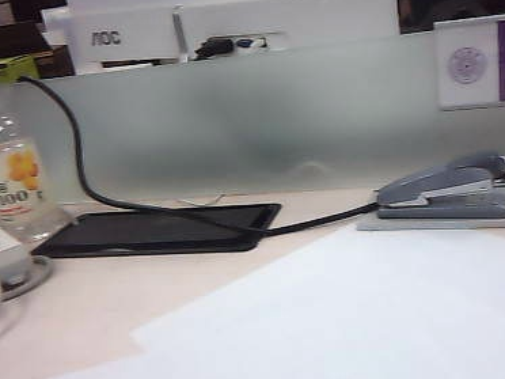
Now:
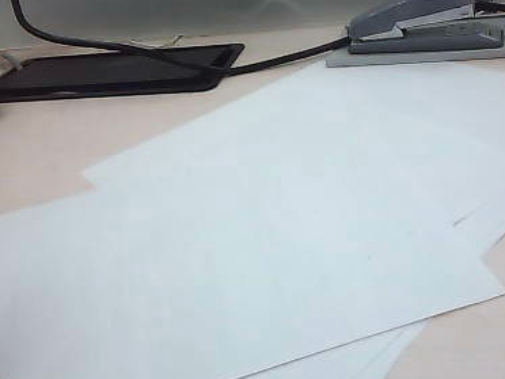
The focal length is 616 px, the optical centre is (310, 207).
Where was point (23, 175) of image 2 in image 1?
[77, 335]
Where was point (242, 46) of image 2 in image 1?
[279, 206]
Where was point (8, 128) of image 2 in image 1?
[64, 283]
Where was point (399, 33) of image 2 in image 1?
[424, 201]
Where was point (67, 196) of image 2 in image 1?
[116, 358]
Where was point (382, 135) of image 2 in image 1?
[409, 304]
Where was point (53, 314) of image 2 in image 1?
out of view
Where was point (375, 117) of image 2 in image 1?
[403, 285]
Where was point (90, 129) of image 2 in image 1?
[139, 288]
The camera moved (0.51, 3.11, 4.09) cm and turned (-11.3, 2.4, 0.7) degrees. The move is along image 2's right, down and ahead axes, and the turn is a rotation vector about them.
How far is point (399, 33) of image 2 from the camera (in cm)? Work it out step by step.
In image 1: (424, 201)
Lens distortion: small
Corrected for the turn = (424, 201) rotated by (11.3, -2.4, -0.7) degrees = (399, 77)
Shift in y = 77 − 33 = 44 px
Pixels from centre = 77 − 207 = -130 px
Depth = (focal length × move down − pixels from centre × move ahead) ÷ shift = (616 × 3.11 − (-130) × 4.09) ÷ 44 = (1915.76 − (-531.7)) ÷ 44 = 2447.46 ÷ 44 = 55.6 cm
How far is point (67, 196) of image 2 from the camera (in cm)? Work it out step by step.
In image 1: (116, 358)
Lens distortion: small
Corrected for the turn = (116, 358) rotated by (11.3, -2.4, -0.7) degrees = (94, 237)
Shift in y = 237 − 196 = 41 px
Pixels from centre = 237 − 207 = 30 px
Depth = (focal length × move down − pixels from centre × move ahead) ÷ shift = (616 × 3.11 − 30 × 4.09) ÷ 41 = (1915.76 − 122.7) ÷ 41 = 1793.06 ÷ 41 = 43.7 cm
